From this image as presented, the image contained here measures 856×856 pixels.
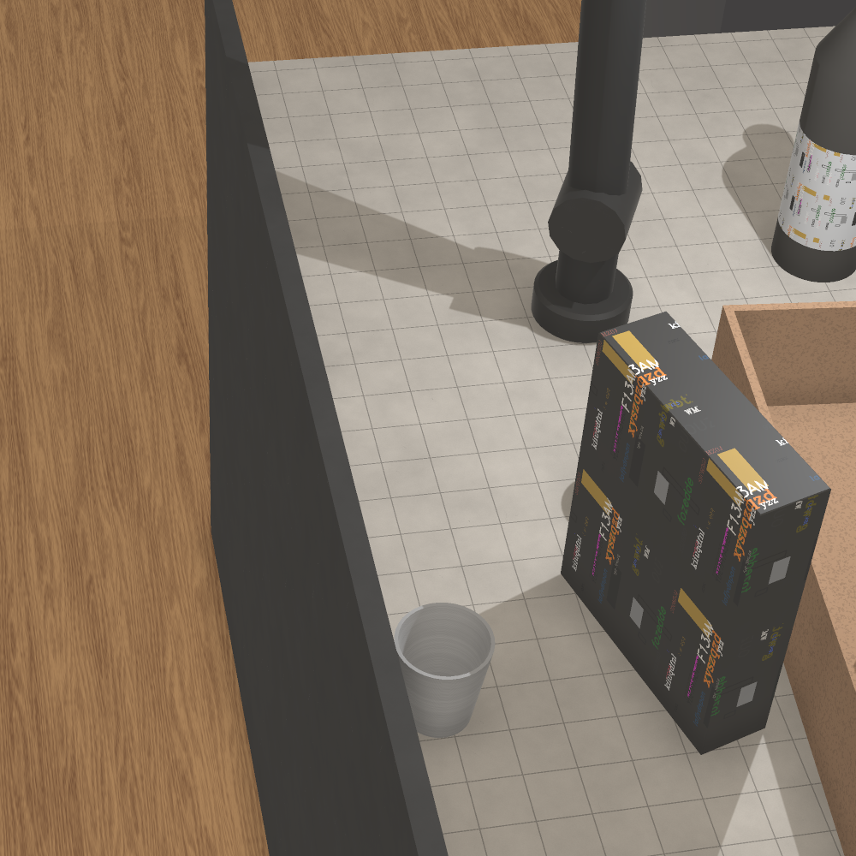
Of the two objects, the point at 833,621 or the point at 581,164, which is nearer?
the point at 833,621

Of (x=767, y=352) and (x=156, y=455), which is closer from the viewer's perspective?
(x=767, y=352)

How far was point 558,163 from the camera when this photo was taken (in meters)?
2.185

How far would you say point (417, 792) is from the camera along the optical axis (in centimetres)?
144.4

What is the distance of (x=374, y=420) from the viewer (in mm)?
1883

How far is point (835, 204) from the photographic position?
200.2 centimetres

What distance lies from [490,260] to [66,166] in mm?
1469

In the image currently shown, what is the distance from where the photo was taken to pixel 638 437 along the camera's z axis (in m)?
1.569

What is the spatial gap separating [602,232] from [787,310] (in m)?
0.181

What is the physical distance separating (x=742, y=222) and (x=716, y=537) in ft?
2.277

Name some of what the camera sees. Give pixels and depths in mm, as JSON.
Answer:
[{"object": "box", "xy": [689, 529], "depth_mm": 1541}]

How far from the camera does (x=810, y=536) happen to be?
149.7 cm

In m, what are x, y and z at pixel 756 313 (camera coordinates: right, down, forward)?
(0.289, -0.101, 1.845)

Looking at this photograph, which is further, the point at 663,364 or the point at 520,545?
the point at 520,545

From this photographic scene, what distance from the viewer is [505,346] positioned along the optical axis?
77.50 inches

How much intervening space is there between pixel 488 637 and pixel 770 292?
0.613m

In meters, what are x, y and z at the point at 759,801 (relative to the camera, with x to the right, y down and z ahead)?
(0.254, 0.286, 1.602)

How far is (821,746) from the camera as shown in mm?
1616
